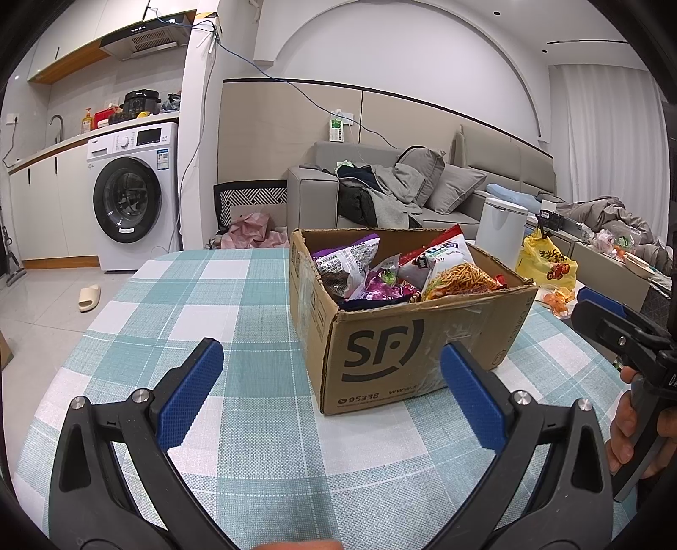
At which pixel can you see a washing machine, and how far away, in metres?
(130, 195), 1.193 metres

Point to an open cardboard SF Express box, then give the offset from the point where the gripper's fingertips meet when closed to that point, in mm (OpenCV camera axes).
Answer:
(376, 339), offset (30, 14, 34)

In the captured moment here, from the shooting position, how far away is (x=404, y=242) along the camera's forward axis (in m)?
0.311

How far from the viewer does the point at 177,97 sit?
44.51 inches

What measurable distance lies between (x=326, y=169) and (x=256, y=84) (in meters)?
0.964

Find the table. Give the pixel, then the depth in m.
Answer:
[190, 305], 0.331 m

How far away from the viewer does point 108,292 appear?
114.8 centimetres

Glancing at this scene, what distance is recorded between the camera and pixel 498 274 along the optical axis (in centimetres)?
25.4

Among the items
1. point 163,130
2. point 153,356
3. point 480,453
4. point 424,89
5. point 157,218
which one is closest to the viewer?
point 480,453

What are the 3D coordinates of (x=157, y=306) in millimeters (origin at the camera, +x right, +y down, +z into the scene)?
(-253, 59, 315)

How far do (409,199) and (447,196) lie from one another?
415mm

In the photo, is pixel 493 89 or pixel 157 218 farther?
pixel 493 89

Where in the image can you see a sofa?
[458, 220]

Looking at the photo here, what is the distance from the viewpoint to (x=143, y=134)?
1.054 meters

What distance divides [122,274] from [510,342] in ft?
6.259

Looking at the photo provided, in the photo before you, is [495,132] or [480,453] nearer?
[480,453]

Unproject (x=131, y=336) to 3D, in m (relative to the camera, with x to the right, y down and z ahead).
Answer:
(-0.250, 0.090, 0.246)

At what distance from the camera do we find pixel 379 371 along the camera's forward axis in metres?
0.182

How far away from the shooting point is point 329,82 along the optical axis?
5.962 ft

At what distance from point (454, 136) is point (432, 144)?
32.7cm

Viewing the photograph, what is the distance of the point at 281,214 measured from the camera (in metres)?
2.138
